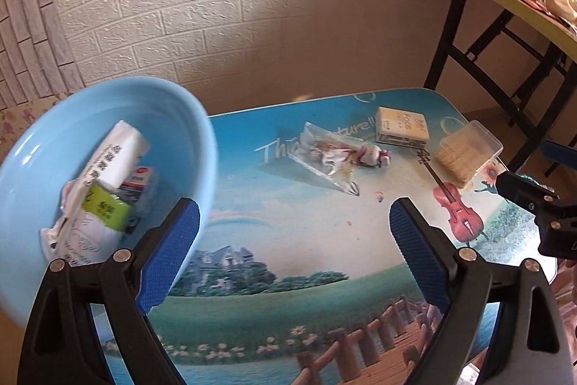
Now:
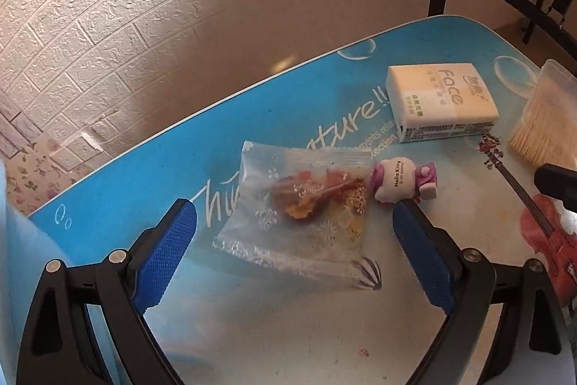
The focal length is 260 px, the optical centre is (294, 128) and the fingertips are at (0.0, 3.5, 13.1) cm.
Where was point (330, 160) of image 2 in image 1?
[344, 140]
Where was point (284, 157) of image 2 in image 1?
[324, 133]
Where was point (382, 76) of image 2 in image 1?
[375, 112]
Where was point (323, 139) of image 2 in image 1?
[340, 133]
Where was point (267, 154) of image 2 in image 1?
[316, 129]
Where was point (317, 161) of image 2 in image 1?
[338, 138]
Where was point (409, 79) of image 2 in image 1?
[387, 113]
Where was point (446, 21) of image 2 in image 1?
[420, 92]
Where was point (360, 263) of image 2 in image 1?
[350, 183]
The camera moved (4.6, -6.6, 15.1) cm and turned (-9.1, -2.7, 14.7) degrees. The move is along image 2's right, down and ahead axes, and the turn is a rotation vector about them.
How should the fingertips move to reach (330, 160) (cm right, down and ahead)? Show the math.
Match in image 1: (344, 140)
Lens distortion: small
Corrected for the turn = (344, 140) rotated by (9.1, 2.7, -14.7) degrees = (353, 84)
Disparity in y = 84 - 160 = -76 px
Pixels from centre = 84 - 128 = -44 px
Depth = (focal length · move down - pixels from centre · move ahead) / disparity = (260 · (-6.6) - (-44) · 15.1) / (-76) = (-1716 - (-664.4)) / (-76) = -1051.6 / (-76) = 13.8 cm
Right of the camera = (x - centre x) · depth / focal length = (330 - 294) · 13.8 / 260 = 1.9 cm
Down from the camera = (y - centre y) · depth / focal length = (160 - 128) · 13.8 / 260 = 1.7 cm
From the fingertips = (right, down, depth) - fingertips = (1.9, 1.7, 13.8) - (0.0, 3.5, 13.1) = (1.9, -1.8, 0.7) cm
Would closing now pinch that exact spot? maybe
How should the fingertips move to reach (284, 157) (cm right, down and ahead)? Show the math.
Match in image 1: (324, 133)
Lens distortion: small
Corrected for the turn = (324, 133) rotated by (9.1, 2.7, -14.7) degrees = (332, 82)
Disparity in y = 82 - 157 = -75 px
Pixels from centre = 82 - 128 = -46 px
Depth = (focal length · move down - pixels from centre · move ahead) / disparity = (260 · (-6.6) - (-46) · 15.1) / (-75) = (-1716 - (-694.6)) / (-75) = -1021.4 / (-75) = 13.6 cm
Right of the camera = (x - centre x) · depth / focal length = (284 - 294) · 13.6 / 260 = -0.5 cm
Down from the camera = (y - centre y) · depth / focal length = (157 - 128) · 13.6 / 260 = 1.5 cm
From the fingertips = (right, down, depth) - fingertips = (-0.5, 1.5, 13.6) - (0.0, 3.5, 13.1) = (-0.5, -2.0, 0.5) cm
Would closing now pinch that exact spot? maybe
